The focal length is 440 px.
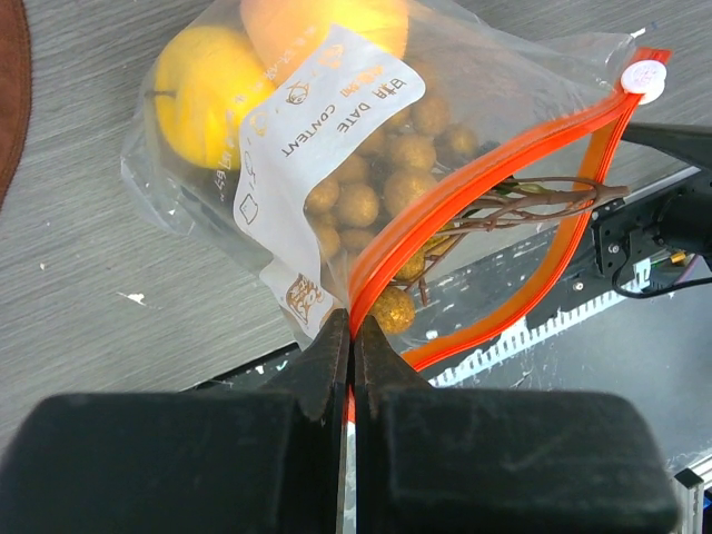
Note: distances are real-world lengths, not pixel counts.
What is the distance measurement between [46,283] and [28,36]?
0.173m

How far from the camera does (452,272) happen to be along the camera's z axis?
0.437m

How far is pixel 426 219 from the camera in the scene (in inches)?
4.56

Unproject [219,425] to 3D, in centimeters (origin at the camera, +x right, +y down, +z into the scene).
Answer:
(-1.0, 1.2, 3.3)

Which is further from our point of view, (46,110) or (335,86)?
(46,110)

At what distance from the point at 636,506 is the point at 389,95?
12.8cm

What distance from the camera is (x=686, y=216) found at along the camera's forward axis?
44.6cm

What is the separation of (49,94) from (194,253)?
145mm

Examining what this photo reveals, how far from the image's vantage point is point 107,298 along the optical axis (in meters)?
0.352

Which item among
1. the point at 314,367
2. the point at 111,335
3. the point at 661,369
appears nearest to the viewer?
the point at 314,367

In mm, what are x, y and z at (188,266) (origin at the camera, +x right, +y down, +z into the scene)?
(-139, -2, 361)

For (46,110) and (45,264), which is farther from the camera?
(45,264)

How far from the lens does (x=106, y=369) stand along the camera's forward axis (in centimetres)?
37.2

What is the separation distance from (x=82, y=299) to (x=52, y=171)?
0.101 m

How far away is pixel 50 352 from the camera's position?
0.353 meters

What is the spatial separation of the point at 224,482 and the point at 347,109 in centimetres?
12.4

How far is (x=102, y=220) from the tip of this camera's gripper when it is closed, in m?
0.269

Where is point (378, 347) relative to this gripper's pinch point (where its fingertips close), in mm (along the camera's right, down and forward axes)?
(8, 2, -41)

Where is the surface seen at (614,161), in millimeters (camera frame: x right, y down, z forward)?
(267, -111, 446)

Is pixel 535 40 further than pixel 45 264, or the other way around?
pixel 535 40

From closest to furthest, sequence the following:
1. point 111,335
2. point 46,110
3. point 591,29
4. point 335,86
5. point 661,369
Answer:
point 335,86, point 46,110, point 111,335, point 591,29, point 661,369

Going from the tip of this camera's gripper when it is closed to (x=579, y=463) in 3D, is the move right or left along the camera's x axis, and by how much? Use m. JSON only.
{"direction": "right", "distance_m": 0.018}

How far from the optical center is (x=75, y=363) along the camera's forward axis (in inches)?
14.25

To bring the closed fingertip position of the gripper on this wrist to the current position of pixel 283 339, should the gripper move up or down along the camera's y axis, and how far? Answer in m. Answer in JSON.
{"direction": "down", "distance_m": 0.049}

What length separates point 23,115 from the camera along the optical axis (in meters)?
0.292

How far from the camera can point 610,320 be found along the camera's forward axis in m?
0.525
